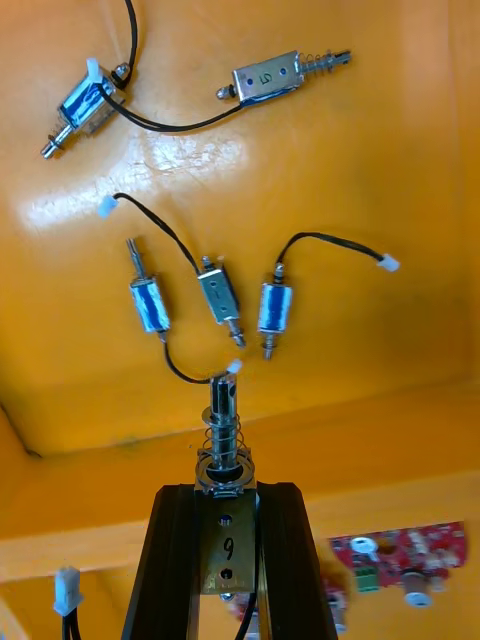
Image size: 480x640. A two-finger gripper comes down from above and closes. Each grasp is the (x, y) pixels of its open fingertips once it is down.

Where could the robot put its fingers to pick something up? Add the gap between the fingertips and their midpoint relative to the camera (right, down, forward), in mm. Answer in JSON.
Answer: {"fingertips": [[264, 35], [286, 121]], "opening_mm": 38, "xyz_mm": [21, -109, 184]}

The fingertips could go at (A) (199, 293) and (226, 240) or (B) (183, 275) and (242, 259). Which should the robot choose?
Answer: B

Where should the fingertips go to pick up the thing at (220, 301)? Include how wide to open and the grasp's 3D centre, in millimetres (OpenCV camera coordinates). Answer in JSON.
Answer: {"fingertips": [[196, 298], [246, 285]], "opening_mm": 30, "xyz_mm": [-5, -10, 223]}

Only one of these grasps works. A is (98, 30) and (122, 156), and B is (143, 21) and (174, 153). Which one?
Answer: A

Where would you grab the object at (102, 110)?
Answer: [[78, 48], [107, 153]]

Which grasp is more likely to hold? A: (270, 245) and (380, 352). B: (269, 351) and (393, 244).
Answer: B

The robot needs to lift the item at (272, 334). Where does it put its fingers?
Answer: [[257, 342], [366, 220]]

